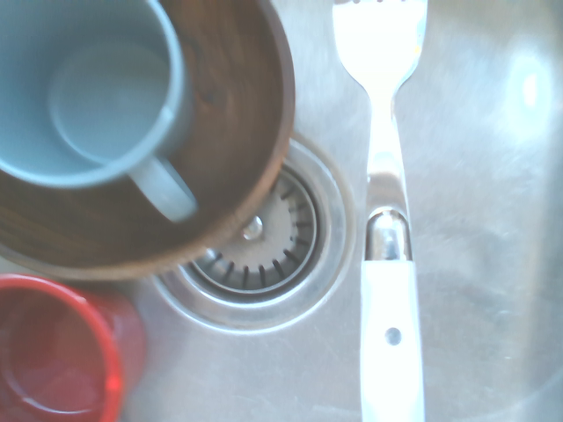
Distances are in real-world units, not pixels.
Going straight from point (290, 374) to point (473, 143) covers 13.4 centimeters.
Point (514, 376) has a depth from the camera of 24.2 centimeters.
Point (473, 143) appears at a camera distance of 23.9 centimeters.
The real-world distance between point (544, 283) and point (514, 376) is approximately 4.4 centimeters.
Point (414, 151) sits 24.0 centimeters from the camera.
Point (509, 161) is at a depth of 23.8 centimeters.
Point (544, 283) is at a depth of 23.9 centimeters.
